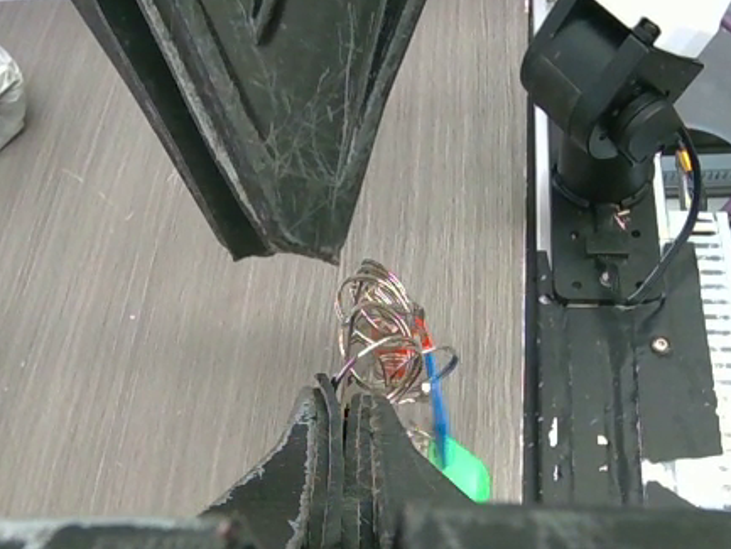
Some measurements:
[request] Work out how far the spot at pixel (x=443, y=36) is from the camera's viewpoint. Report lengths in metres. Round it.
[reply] roughly 0.59 m
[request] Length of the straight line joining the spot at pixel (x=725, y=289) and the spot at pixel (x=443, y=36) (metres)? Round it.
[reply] roughly 0.32 m
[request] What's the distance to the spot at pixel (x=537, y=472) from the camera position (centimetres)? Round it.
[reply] roughly 39 cm
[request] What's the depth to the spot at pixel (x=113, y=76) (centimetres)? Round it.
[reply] roughly 64 cm
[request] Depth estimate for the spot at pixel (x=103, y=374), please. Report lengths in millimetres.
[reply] roughly 480 mm
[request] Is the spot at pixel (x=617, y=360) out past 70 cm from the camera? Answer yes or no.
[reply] no
